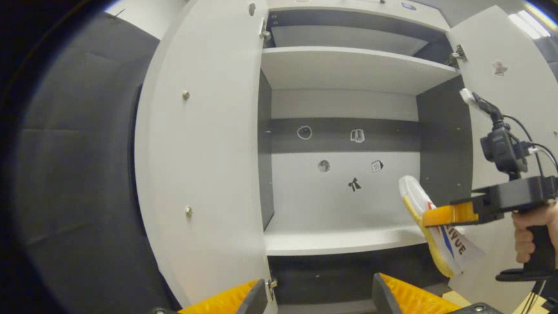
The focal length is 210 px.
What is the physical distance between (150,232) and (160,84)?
0.12 metres

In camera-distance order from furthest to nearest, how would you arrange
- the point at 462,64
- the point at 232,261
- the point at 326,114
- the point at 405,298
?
the point at 326,114 → the point at 462,64 → the point at 232,261 → the point at 405,298

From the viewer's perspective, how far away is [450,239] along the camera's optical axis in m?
0.23

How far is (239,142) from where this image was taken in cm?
30.8

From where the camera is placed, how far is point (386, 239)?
1.169ft

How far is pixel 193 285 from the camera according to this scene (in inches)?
5.14

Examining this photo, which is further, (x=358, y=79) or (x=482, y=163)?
(x=358, y=79)

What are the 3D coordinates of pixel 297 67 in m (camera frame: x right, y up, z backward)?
(0.039, 0.278, -0.509)

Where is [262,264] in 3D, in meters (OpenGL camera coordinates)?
(-0.041, -0.236, -0.351)

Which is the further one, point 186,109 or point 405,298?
point 186,109

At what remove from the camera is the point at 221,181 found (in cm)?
23.5

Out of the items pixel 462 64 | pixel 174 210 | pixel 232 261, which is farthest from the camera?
pixel 462 64

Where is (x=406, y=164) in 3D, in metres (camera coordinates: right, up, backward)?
(0.447, -0.020, -0.621)

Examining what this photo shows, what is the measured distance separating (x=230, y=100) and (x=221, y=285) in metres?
0.26

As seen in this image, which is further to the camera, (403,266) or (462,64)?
(403,266)

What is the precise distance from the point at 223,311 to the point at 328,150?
63.2 centimetres

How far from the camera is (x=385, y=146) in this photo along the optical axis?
634 mm

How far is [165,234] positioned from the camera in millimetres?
120

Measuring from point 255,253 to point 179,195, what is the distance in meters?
0.24

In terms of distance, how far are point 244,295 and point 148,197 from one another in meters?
0.10

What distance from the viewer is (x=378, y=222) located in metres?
0.52

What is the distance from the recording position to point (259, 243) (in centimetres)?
35.5

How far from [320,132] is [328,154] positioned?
3.47 inches
